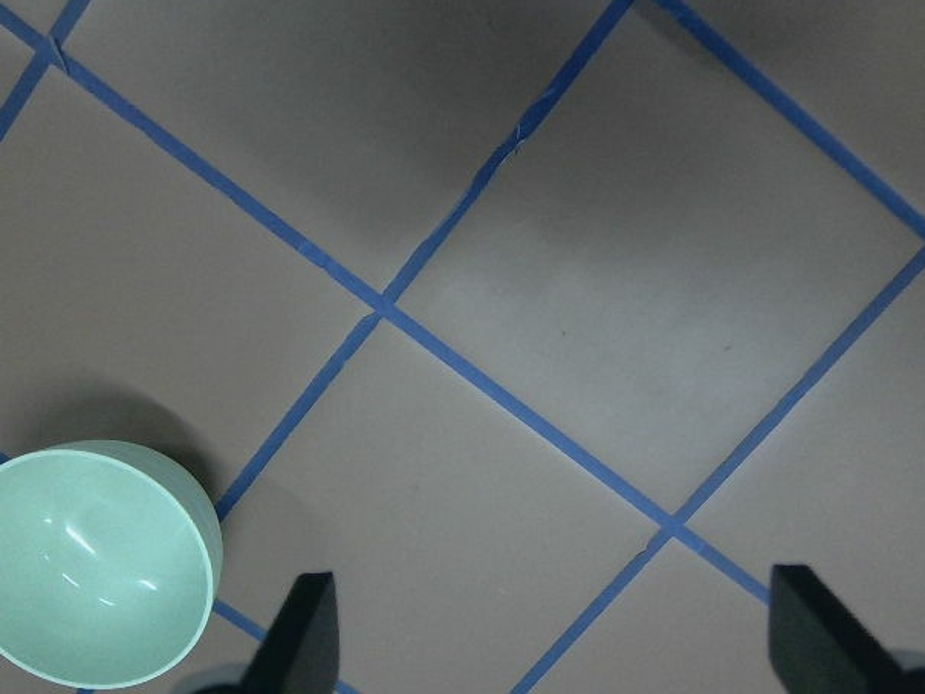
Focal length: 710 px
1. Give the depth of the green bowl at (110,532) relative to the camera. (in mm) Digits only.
454
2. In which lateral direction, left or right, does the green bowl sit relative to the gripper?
left
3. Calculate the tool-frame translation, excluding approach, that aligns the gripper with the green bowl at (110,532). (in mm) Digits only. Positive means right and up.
-260, -105
